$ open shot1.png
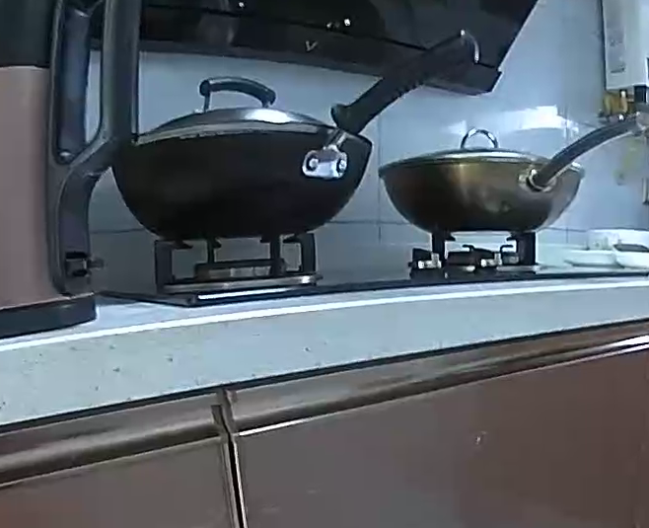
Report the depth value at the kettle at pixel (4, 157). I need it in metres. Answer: Around 0.375 m.
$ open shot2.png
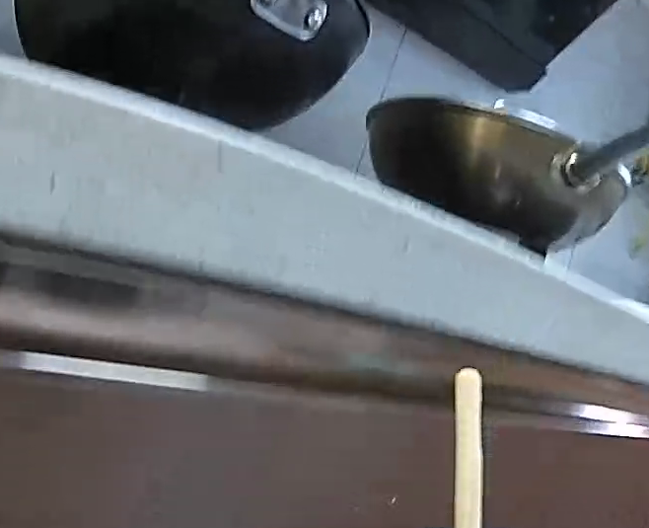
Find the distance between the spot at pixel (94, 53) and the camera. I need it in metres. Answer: Around 0.405 m.
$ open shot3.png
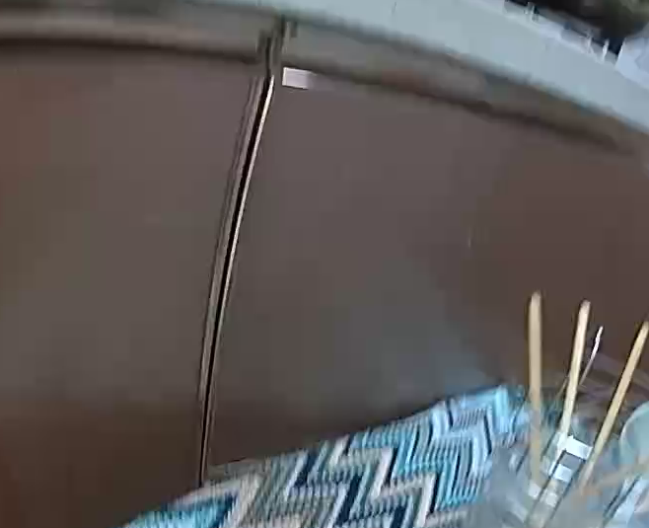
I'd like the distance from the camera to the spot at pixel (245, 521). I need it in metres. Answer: Around 0.364 m.
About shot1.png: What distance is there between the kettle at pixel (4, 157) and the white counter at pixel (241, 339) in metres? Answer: Around 0.215 m.
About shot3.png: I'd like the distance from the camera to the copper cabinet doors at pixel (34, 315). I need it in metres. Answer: Around 0.324 m.
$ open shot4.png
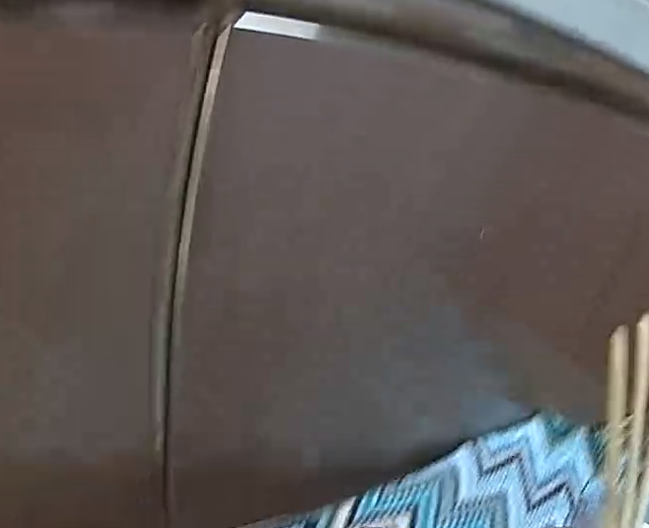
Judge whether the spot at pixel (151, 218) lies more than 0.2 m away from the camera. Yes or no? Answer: Yes.
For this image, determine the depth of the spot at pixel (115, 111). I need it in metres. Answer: Around 0.219 m.
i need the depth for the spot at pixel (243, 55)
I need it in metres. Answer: Around 0.234 m.
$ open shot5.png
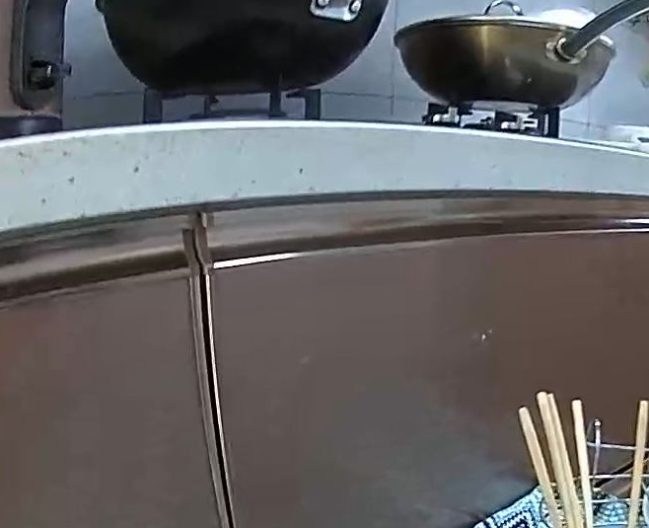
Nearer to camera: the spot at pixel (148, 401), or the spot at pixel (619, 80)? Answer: The spot at pixel (148, 401).
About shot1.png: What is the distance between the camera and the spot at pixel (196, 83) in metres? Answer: Around 0.961 m.
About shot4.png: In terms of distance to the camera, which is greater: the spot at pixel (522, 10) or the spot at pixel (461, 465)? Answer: The spot at pixel (461, 465).
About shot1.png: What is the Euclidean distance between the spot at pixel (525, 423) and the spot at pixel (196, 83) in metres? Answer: Around 0.739 m.
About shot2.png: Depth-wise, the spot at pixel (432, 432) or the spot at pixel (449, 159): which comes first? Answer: The spot at pixel (432, 432).
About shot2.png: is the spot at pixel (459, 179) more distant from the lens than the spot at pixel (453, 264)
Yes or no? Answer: Yes.
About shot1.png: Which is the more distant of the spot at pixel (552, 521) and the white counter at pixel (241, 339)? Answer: The spot at pixel (552, 521).
